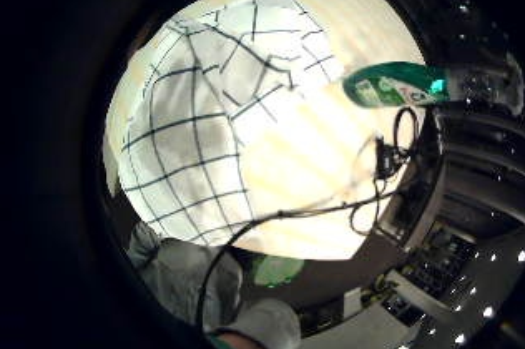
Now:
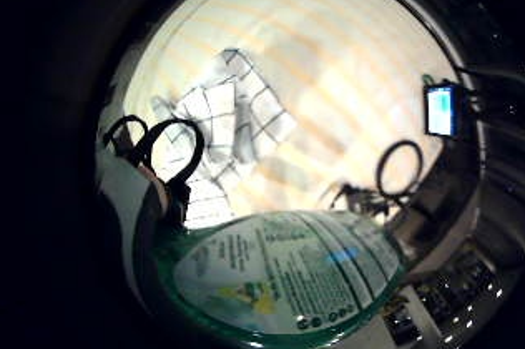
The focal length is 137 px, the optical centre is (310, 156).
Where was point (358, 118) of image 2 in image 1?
hidden
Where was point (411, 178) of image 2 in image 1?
[410, 143]
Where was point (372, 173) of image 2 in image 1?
[391, 132]
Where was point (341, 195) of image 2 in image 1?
[374, 148]
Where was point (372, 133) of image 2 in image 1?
hidden
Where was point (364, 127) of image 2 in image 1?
hidden
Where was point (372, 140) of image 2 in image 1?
hidden
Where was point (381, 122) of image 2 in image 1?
hidden
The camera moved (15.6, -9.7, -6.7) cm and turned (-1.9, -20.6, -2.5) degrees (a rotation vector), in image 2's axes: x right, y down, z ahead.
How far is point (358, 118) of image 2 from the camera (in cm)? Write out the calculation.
Same point in image 1: hidden, so can't triangulate
Depth ≈ 23.2 cm
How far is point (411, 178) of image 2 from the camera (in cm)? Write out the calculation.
Same point in image 1: (410, 143)
Lens distortion: too large to triangulate
Depth ≈ 27.1 cm
